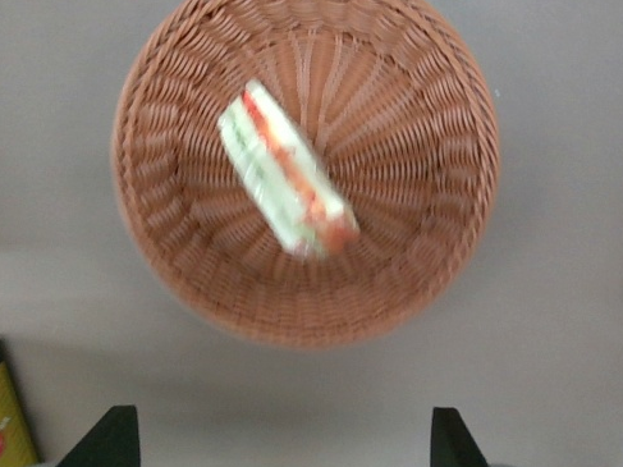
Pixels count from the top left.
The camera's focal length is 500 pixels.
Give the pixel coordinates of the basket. <425, 236>
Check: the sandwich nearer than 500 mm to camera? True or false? True
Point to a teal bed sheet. Not in frame
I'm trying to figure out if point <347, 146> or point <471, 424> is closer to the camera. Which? point <347, 146>
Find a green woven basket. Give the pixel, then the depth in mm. Not in frame
